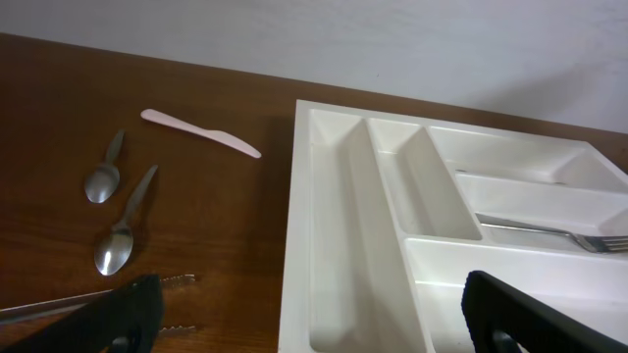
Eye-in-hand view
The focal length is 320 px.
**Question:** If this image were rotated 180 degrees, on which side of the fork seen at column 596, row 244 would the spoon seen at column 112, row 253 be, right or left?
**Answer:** right

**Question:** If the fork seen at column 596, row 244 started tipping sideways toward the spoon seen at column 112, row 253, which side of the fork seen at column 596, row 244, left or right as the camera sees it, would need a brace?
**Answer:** left

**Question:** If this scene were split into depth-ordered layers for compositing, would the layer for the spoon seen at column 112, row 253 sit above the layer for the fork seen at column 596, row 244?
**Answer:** yes

